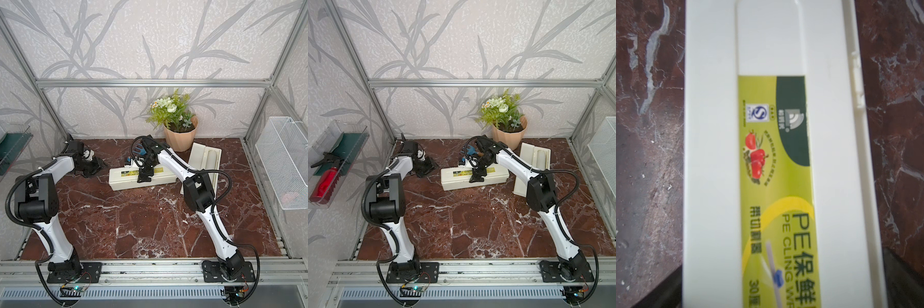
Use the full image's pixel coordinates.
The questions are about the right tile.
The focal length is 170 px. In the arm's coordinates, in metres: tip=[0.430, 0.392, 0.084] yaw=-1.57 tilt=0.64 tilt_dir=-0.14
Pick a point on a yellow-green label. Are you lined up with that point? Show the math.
Yellow-green label: at (776, 187)
Spot straight below the gripper: (794, 253)
Error right in the picture ≈ -0.011 m
Error up in the picture ≈ 0.034 m
Picture right, in the arm's axes = (cos(yaw), sin(yaw)) = (cos(-1.57), sin(-1.57)) = (0.001, -1.000)
Picture up, in the arm's axes = (-sin(yaw), cos(yaw)) = (1.000, 0.001)
Move = error right × picture right + error up × picture up = -0.011 × (0.001, -1.000) + 0.034 × (1.000, 0.001) = (0.034, 0.011) m
New position = tip + move = (0.430, 0.392) + (0.034, 0.011) = (0.464, 0.403) m
Distance to move = √(0.034² + 0.011²) = 0.036 m
Lined up (within 0.02 m)? 0.036 ≥ 0.02, so no
